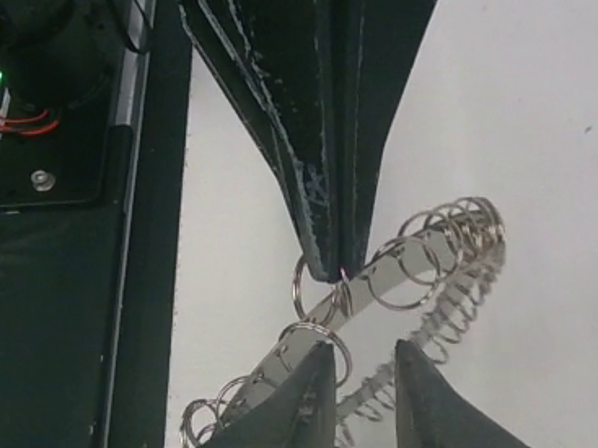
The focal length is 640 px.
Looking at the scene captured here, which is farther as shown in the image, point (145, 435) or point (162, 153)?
point (162, 153)

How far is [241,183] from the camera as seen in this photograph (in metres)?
0.419

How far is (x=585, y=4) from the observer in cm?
47.3

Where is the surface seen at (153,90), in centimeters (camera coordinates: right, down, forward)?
(-10.1, -9.3, 47.6)

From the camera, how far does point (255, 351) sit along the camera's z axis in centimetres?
36.0

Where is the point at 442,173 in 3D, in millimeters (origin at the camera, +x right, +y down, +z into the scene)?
(93, -32, 408)

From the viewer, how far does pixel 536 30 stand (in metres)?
0.464

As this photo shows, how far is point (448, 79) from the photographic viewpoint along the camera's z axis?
447mm

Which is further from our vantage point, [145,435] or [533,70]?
[533,70]

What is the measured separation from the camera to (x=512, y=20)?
18.54 inches

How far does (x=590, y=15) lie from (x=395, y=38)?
413mm

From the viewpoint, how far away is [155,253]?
405 mm

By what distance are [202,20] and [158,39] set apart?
35.6 cm

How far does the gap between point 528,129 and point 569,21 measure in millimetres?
108

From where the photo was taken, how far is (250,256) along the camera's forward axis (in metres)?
0.391

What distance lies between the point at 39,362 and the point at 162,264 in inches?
3.44

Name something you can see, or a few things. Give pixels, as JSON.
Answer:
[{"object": "keyring", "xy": [421, 263]}]

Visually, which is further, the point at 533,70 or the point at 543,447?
the point at 533,70
